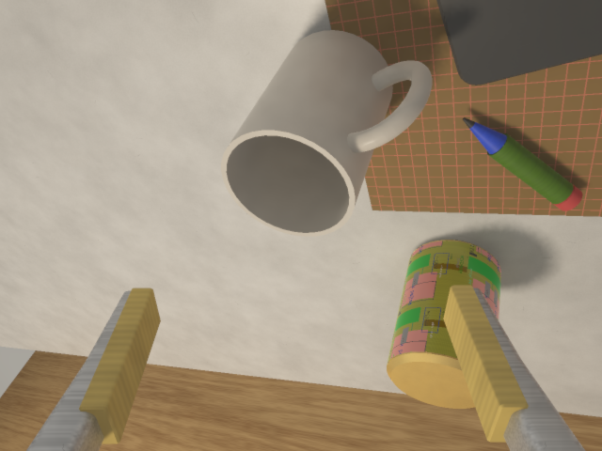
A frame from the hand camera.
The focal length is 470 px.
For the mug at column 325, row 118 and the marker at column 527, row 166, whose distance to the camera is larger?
the marker
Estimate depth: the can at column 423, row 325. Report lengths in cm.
32.8 centimetres
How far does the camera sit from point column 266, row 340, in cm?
62.2 centimetres
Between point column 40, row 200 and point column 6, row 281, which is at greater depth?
point column 6, row 281
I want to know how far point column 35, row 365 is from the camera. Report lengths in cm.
123.7 centimetres
